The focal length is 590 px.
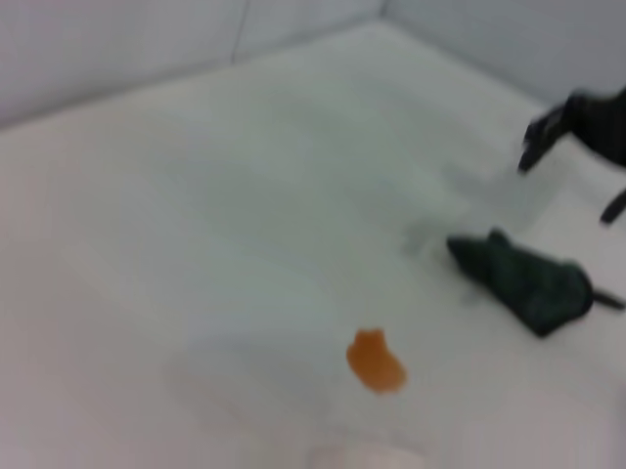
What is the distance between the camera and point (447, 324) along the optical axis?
1.481ft

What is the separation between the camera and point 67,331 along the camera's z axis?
0.345 meters

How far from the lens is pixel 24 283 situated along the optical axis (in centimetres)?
35.9

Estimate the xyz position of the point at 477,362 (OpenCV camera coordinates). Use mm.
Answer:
(123, 91, 431)

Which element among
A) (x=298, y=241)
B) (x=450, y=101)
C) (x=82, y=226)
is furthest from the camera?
(x=450, y=101)

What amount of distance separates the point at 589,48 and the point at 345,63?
346 millimetres

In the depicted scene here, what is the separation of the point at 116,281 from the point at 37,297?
0.047m

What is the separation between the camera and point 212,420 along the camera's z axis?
1.090 feet

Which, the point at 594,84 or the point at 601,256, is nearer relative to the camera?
the point at 601,256

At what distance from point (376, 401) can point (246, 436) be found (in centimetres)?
9.0

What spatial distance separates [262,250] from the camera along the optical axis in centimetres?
44.6

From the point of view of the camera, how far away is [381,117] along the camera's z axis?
26.59 inches

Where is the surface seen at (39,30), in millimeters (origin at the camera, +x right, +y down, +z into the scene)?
(-195, -152, 441)

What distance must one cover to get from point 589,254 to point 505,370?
22.4 centimetres

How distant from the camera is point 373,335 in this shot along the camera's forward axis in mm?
418

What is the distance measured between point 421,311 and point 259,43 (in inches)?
15.85

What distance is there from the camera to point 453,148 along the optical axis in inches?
26.59

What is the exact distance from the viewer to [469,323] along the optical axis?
0.460m

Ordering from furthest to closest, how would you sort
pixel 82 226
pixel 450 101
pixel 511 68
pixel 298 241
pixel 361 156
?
pixel 511 68, pixel 450 101, pixel 361 156, pixel 298 241, pixel 82 226

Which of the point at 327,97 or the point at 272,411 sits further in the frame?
the point at 327,97

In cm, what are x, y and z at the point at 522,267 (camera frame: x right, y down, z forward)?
(17.3, 2.4, 48.2)

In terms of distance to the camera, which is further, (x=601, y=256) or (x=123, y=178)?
(x=601, y=256)

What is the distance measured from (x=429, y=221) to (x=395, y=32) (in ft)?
1.506
